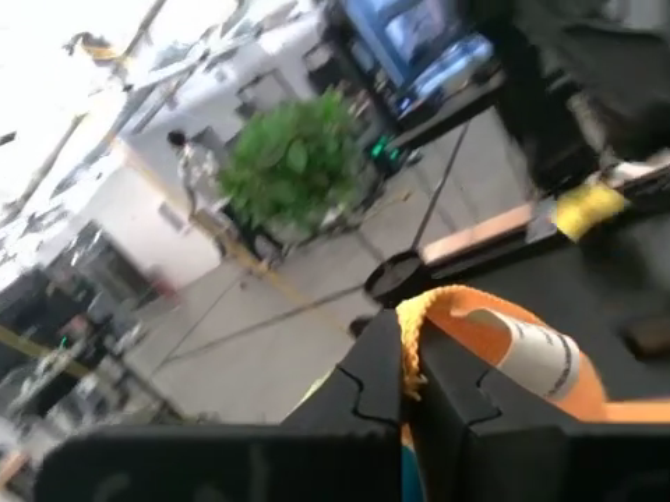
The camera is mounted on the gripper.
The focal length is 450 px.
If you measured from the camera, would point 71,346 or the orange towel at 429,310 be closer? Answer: The orange towel at 429,310
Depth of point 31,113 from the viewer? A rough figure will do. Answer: 382 centimetres
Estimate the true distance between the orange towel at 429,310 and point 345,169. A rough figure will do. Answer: 56 centimetres
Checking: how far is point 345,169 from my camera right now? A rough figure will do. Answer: 64 centimetres
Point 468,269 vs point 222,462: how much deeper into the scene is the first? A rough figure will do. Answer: 76 centimetres
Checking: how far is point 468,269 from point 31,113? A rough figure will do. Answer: 422 centimetres
